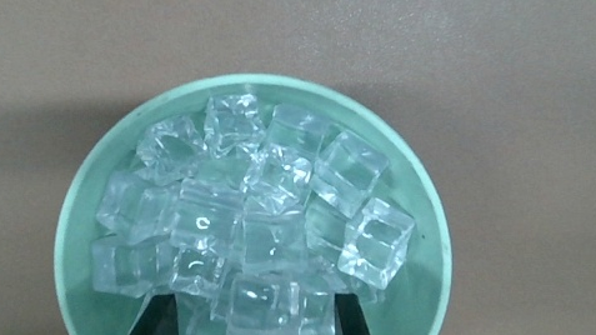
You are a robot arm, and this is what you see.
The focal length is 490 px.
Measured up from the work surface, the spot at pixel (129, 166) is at 36 millimeters.
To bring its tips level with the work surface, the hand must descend 55 millimeters.
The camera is 209 millimeters above the work surface.
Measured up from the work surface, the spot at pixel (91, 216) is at 42 millimeters.
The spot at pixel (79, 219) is 48 millimeters above the work surface.
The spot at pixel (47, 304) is 0 millimeters above the work surface.
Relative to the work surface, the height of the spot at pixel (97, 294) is 41 millimeters.
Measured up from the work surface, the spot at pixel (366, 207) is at 32 millimeters.
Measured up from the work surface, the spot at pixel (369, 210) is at 32 millimeters.
